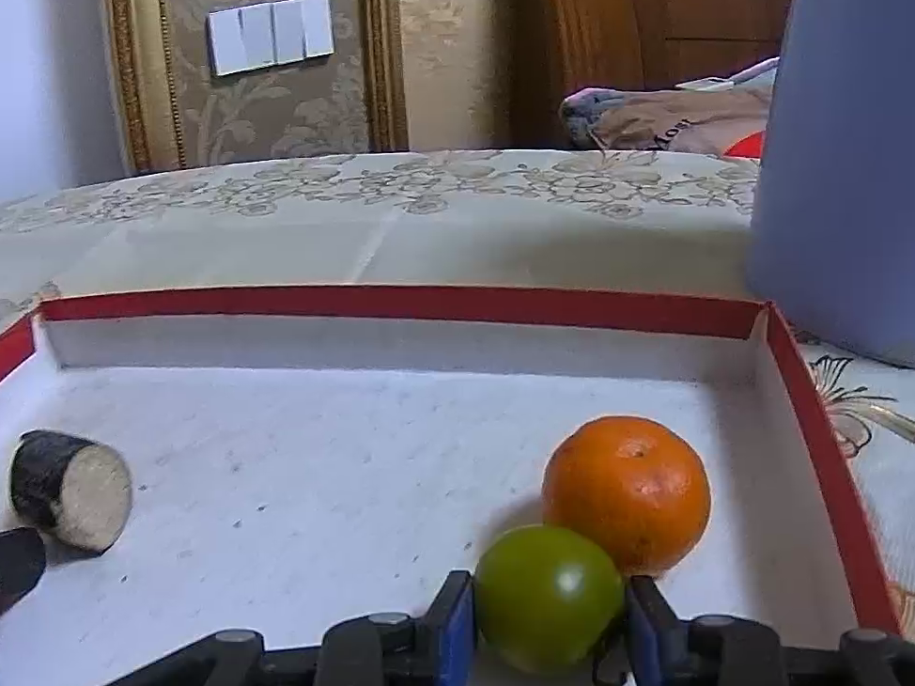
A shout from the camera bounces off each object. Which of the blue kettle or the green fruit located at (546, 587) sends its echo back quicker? The green fruit
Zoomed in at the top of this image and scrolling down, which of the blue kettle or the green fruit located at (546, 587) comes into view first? The blue kettle
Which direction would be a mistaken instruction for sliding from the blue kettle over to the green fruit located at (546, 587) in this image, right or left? Right
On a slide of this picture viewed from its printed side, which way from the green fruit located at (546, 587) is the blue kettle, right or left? Right
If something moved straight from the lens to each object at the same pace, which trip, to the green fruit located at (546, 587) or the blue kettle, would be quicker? The green fruit
